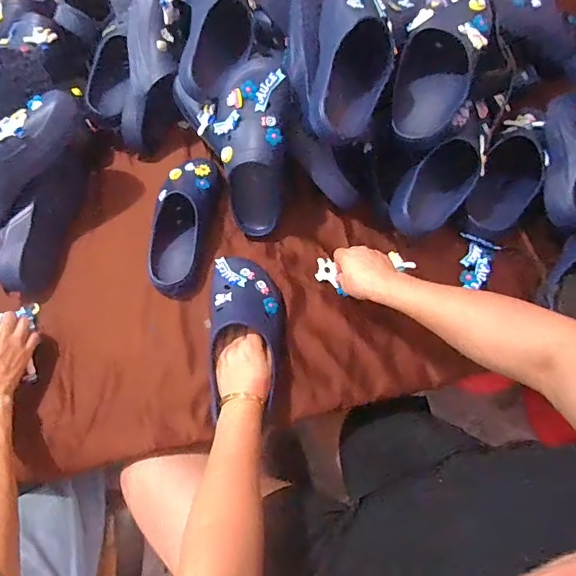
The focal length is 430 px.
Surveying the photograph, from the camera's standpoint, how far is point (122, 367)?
640 millimetres

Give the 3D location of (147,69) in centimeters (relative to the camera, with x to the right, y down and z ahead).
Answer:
(-25.9, -40.2, 73.4)

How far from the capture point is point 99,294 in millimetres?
694

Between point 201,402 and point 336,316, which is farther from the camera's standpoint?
point 336,316

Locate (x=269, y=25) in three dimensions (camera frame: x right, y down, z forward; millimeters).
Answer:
(-34, -479, 734)

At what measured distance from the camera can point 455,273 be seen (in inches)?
29.21

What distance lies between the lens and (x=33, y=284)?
66.0 cm

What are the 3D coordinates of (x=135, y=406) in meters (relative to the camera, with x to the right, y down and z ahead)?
(-0.222, 0.168, 0.624)

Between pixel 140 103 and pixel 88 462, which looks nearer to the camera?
pixel 88 462

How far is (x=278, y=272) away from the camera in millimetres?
713

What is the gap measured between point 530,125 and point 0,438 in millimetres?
958

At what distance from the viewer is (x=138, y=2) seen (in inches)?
27.78

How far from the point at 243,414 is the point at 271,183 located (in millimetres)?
387

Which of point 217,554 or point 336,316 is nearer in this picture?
point 217,554

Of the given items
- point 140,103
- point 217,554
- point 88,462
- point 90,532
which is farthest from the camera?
point 140,103

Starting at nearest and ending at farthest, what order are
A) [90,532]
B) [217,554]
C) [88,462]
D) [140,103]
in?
[217,554]
[88,462]
[90,532]
[140,103]

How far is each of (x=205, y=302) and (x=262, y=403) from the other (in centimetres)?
20.3

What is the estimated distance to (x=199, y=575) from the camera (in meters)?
0.378

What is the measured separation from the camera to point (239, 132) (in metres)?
0.621

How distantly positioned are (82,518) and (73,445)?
157 mm

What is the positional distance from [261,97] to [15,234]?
43.8 cm

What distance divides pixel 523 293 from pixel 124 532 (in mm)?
764

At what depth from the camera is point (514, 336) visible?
459 mm
